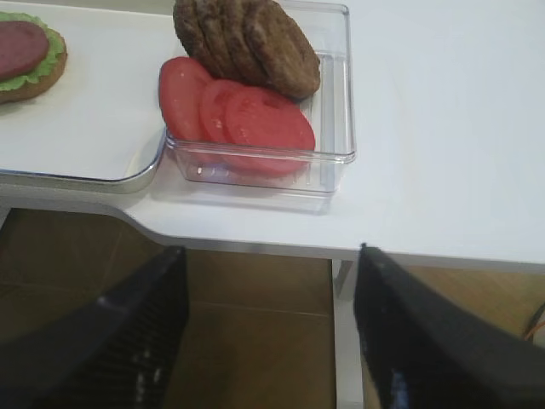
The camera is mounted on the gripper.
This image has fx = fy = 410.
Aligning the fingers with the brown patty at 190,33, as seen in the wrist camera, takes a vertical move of 6.3 cm up.
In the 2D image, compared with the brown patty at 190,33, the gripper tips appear lower.
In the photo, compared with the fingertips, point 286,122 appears higher.
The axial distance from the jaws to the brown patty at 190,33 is 24.2 cm.
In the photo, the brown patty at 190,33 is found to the left of the gripper.
